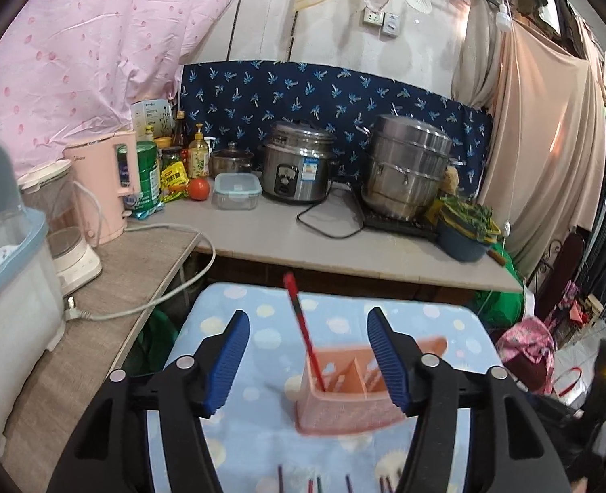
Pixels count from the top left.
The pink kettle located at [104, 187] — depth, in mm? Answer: 412 mm
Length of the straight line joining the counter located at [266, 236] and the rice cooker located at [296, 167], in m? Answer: 0.260 m
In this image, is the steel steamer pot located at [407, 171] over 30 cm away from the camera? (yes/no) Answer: yes
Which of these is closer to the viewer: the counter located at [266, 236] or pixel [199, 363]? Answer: pixel [199, 363]
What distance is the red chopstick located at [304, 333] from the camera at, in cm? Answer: 23.2 cm
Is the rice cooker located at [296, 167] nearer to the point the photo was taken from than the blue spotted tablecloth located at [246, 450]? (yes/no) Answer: no
